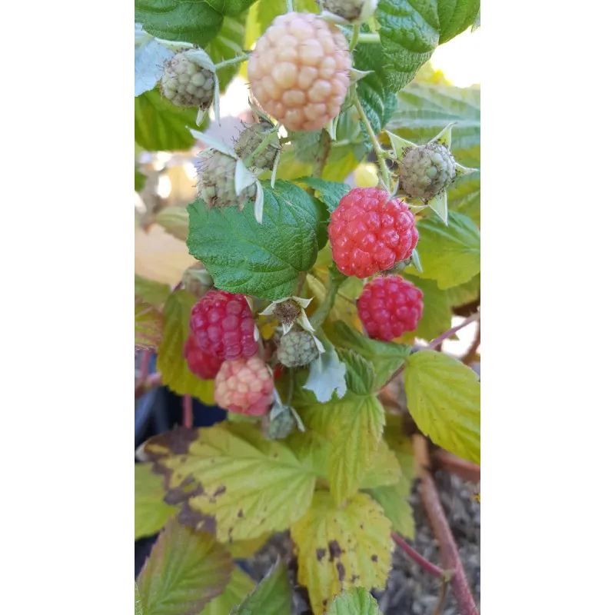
measured distance the green foliage at column 257, row 242 to the pale cream raspberry at column 300, row 70:
5 cm
more distant of the pale cream raspberry at column 300, row 70 / the green foliage at column 257, row 242:
The green foliage
width of the ripe red raspberry at column 370, row 232:
2 cm
the green foliage at column 257, row 242 width, estimated:
3 cm
the pale cream raspberry at column 300, row 70_width:
2 cm
